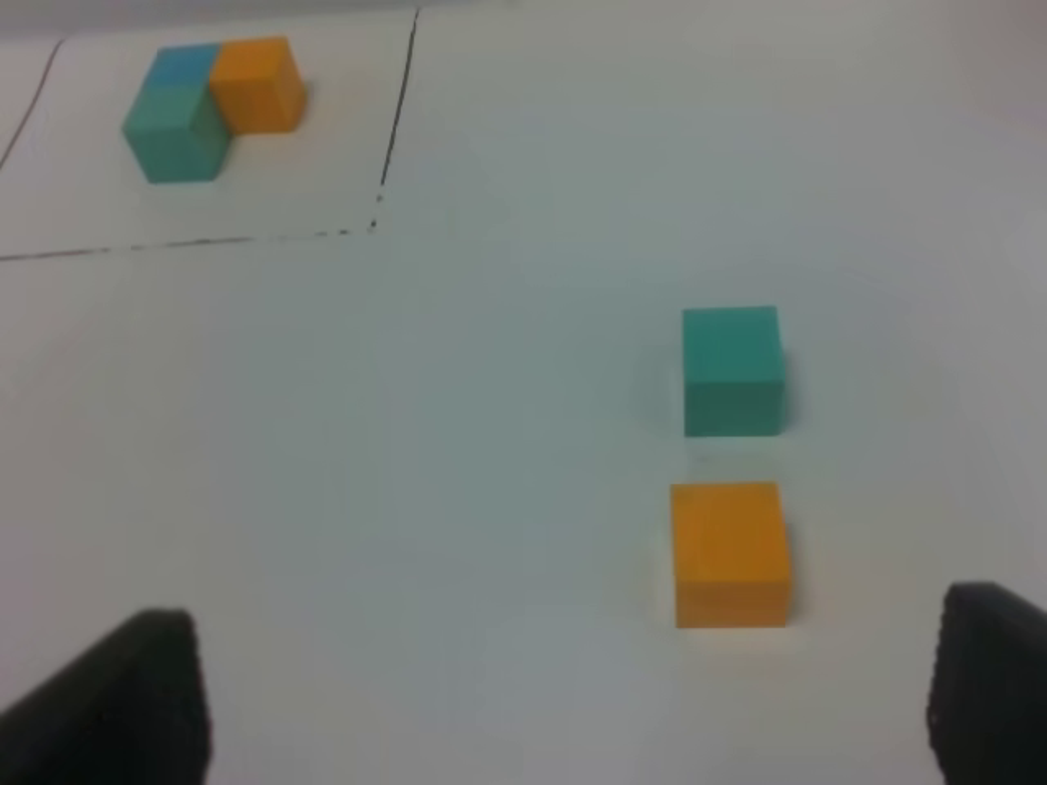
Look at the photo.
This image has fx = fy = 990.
**If the only one of the sky blue block at pixel (180, 66) and the orange cube at pixel (732, 568) left unmoved is the one nearest the lens, is the sky blue block at pixel (180, 66) left unmoved?**
no

**If your gaze crosses the photo side to side and lands on the orange cube at pixel (732, 568) earlier than the sky blue block at pixel (180, 66), which edge is it heading toward, right or left?**
left

**Consider two claims. First: the sky blue block at pixel (180, 66) is farther from the lens than the orange cube at pixel (732, 568). Second: the orange cube at pixel (732, 568) is farther from the lens than the sky blue block at pixel (180, 66). Which one is wrong, the first claim or the second claim?**
the second claim

**If a divider is placed between the sky blue block at pixel (180, 66) and the orange cube at pixel (732, 568), on which side of it in the image does the orange cube at pixel (732, 568) end up, right or left?**
right

